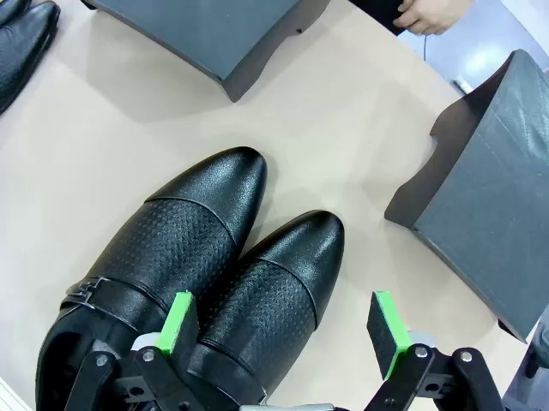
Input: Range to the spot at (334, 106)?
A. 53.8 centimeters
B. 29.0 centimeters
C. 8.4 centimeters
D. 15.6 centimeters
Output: B
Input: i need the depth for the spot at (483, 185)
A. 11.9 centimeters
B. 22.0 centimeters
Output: B
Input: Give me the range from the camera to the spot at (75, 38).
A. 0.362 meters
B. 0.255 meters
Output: B
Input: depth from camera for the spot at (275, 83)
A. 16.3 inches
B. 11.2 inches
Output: B
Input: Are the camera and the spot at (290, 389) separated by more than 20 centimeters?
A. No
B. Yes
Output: B
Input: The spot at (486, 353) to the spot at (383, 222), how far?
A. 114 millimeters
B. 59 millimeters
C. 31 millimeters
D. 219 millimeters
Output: D
